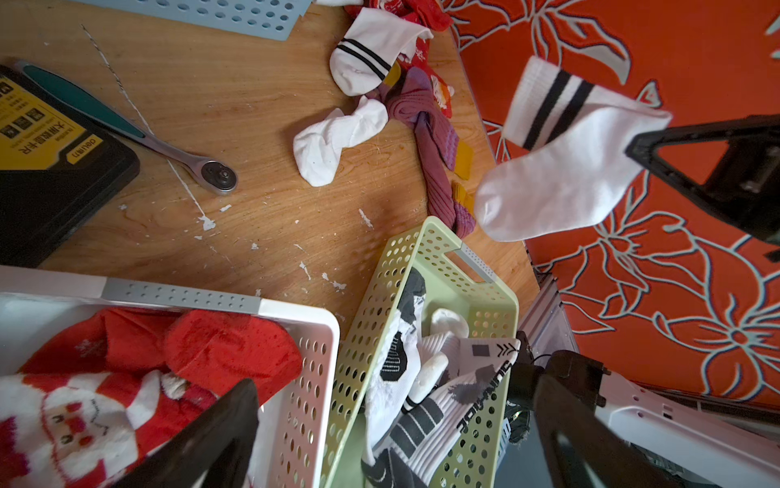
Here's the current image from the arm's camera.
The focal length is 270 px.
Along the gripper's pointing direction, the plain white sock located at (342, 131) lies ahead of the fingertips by 11.2 inches.
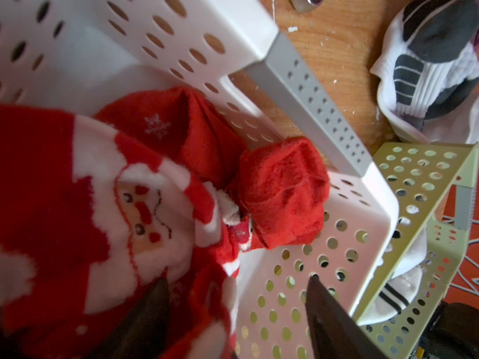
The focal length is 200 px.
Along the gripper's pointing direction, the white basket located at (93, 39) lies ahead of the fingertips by 2.1 inches.
